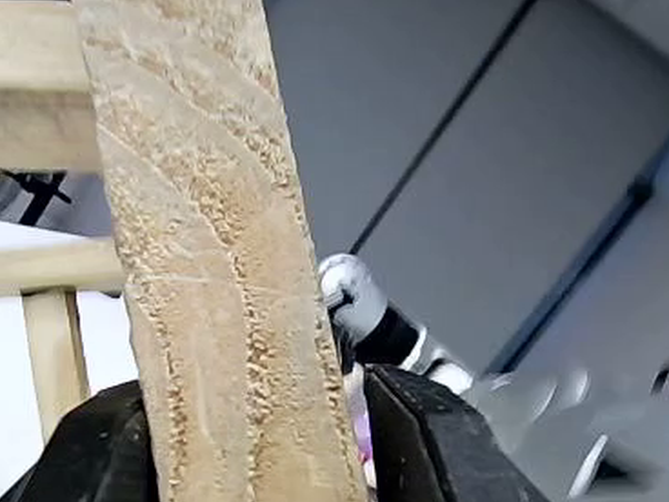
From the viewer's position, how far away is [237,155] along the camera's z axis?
0.09 m

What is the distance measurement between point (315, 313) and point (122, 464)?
0.03 m

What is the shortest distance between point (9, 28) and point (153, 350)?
0.07 m

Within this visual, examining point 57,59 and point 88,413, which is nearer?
point 88,413

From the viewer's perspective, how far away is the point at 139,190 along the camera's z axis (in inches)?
3.22

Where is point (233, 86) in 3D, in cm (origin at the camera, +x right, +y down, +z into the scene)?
(-1.6, -2.5, 9.0)

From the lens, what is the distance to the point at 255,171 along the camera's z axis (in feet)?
0.28

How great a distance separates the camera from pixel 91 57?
0.09m

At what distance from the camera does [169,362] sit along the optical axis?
7.3cm

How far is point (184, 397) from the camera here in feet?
0.23

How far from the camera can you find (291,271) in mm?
80

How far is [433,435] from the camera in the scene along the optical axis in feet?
0.22

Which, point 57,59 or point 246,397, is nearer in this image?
point 246,397

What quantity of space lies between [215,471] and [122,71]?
62 millimetres

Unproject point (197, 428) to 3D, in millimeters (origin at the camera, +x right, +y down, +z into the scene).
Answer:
(-18, 24, 70)

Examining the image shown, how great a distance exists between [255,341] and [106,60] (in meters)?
0.05

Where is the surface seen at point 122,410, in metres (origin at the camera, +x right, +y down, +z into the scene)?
(-0.029, 0.022, 0.071)

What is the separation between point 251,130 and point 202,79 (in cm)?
1.1

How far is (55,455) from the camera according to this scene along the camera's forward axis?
0.206ft
